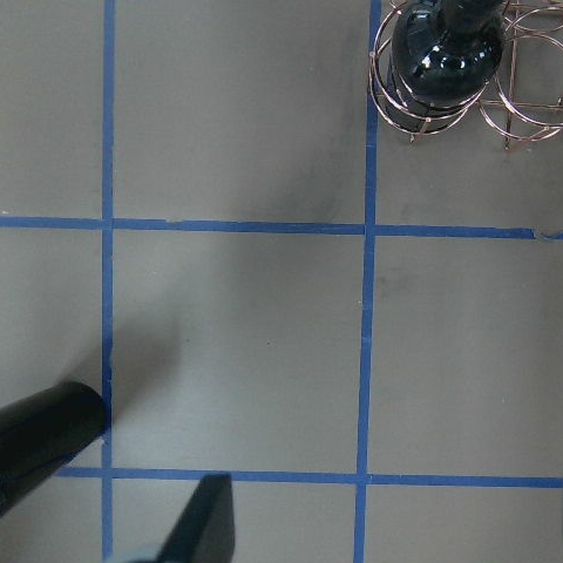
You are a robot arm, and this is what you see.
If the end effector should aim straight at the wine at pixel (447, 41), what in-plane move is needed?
right by 1.6 inches and up by 7.2 inches
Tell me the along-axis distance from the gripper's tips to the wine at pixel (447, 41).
6.7 inches
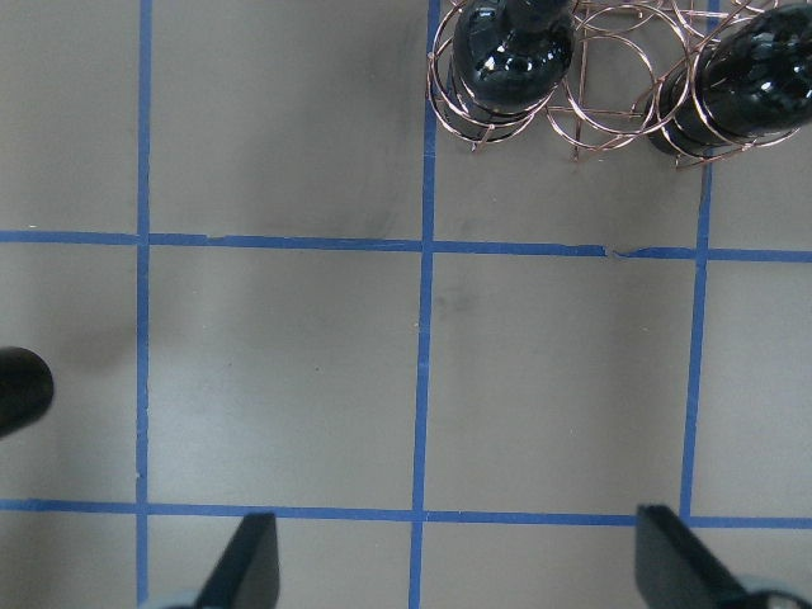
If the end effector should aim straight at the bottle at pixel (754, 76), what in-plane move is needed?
right by 7.4 inches and up by 6.9 inches
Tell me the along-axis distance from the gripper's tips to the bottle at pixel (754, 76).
7.7 inches
